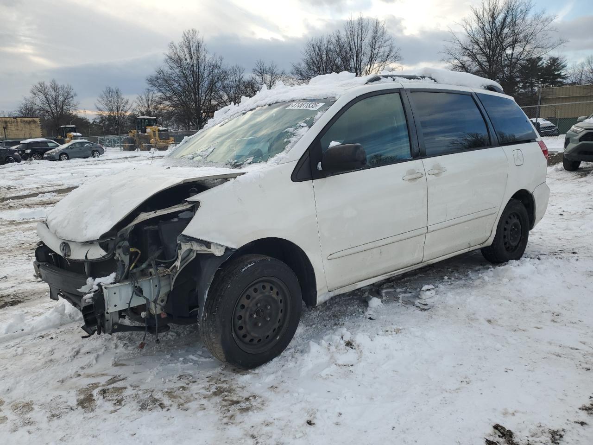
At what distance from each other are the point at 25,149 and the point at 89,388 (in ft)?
111

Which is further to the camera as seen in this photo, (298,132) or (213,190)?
(298,132)

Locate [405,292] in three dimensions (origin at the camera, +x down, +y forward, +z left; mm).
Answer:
(671, 4207, -1046)

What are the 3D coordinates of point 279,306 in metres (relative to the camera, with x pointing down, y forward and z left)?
(0.57, 2.96, 0.12)

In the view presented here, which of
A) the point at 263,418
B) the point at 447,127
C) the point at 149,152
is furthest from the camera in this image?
the point at 149,152

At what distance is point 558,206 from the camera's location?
784cm

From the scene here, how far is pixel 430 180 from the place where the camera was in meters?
3.70

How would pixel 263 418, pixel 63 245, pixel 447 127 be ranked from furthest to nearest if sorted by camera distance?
pixel 447 127 → pixel 63 245 → pixel 263 418

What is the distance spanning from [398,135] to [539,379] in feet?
6.67

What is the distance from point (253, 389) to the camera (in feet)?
8.89

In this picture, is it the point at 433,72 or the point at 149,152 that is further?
the point at 149,152

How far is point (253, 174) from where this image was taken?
9.53 feet

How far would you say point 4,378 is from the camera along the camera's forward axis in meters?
2.97

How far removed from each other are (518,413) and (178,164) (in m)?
3.04

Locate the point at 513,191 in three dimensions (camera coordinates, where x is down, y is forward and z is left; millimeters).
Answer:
(-326, 4562, -2266)

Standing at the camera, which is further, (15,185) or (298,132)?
(15,185)

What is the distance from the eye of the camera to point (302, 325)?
3.55 meters

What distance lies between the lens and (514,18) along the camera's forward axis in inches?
1495

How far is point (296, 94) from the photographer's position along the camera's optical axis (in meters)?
3.81

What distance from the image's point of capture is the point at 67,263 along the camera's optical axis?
3162 millimetres

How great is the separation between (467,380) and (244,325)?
1424mm

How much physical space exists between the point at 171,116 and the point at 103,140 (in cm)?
975

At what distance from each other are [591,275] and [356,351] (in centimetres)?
284
